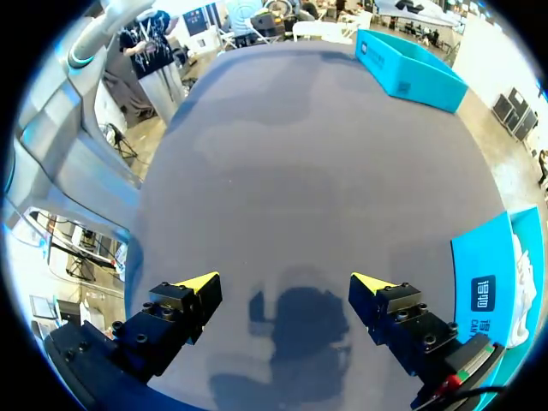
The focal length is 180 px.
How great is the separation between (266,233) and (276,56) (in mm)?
688

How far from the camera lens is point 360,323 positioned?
19.9 cm

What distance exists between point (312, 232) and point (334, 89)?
1.270ft

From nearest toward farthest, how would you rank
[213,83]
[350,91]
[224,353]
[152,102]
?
[224,353], [350,91], [213,83], [152,102]

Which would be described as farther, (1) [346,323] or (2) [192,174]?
(2) [192,174]

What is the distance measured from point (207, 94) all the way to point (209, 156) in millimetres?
292

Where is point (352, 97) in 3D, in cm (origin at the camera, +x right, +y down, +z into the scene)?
(16.9, -28.9, 37.1)

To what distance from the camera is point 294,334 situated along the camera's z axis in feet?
0.667

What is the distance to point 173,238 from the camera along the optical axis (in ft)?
0.892

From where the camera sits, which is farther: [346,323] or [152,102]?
[152,102]

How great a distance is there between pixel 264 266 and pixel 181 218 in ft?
0.569

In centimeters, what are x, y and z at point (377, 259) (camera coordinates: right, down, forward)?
(13.2, 7.1, 23.0)

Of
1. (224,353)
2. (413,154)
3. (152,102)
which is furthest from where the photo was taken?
(152,102)

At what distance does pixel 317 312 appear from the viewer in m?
0.213

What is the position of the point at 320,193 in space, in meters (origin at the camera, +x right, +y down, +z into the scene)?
(0.054, -0.028, 0.278)

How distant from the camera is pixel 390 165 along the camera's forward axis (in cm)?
28.6

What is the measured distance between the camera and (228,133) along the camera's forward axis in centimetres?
35.2

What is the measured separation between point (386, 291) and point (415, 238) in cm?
22.7

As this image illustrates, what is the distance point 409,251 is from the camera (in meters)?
0.227

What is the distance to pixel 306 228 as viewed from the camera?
0.849 feet

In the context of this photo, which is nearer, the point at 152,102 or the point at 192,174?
the point at 192,174

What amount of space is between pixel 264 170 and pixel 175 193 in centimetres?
18.3

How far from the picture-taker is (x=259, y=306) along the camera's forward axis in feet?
0.730
